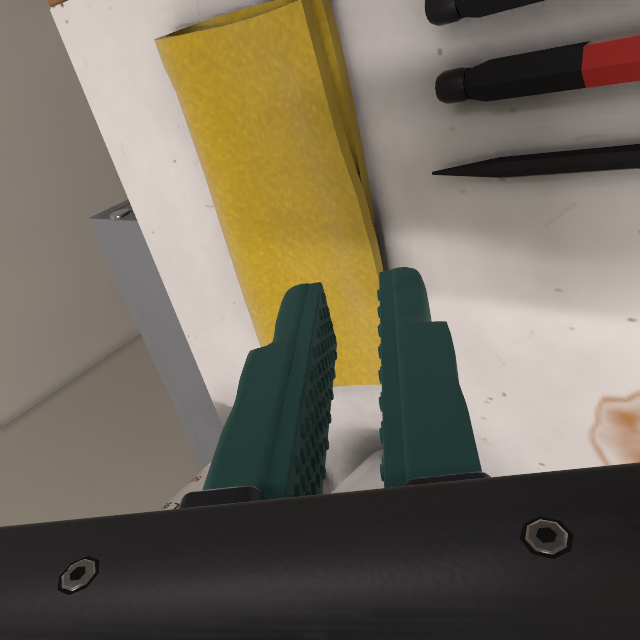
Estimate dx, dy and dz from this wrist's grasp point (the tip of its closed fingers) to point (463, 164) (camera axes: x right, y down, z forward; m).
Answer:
(0.035, -0.046, 0.028)

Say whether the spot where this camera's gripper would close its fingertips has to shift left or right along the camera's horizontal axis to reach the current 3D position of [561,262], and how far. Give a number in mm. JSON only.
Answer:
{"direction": "right", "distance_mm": 65}

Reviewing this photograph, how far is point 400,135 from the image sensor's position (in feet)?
0.617

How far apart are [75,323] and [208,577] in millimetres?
1235

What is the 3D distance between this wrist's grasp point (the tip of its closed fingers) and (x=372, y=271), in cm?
6.2

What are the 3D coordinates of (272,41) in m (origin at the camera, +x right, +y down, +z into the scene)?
(-0.015, -0.090, 0.185)

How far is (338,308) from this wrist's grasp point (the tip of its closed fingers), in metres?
0.083

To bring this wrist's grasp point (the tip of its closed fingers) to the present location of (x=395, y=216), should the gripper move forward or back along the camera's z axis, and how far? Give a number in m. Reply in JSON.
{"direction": "forward", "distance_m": 0.054}

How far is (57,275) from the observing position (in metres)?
1.148

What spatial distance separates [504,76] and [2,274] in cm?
111.8

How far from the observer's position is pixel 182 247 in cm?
29.9

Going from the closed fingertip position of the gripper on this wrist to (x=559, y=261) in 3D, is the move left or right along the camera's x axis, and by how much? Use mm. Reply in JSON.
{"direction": "right", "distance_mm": 64}

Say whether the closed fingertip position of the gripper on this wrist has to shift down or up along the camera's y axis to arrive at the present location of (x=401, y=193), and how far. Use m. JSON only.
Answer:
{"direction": "up", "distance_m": 0.041}

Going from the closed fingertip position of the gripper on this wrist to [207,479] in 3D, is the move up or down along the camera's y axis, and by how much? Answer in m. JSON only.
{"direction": "down", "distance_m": 0.029}

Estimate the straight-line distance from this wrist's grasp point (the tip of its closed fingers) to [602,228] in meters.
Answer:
0.076

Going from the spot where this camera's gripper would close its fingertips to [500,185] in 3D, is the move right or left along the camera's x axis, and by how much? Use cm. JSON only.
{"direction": "right", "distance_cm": 4.6}

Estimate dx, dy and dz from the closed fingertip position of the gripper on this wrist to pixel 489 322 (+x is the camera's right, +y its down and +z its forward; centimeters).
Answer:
(5.1, 0.4, 5.4)

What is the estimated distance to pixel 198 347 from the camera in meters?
0.345

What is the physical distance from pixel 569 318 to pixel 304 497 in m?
0.147

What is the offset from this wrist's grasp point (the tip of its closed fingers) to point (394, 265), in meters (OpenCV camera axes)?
(0.019, -0.018, 0.067)
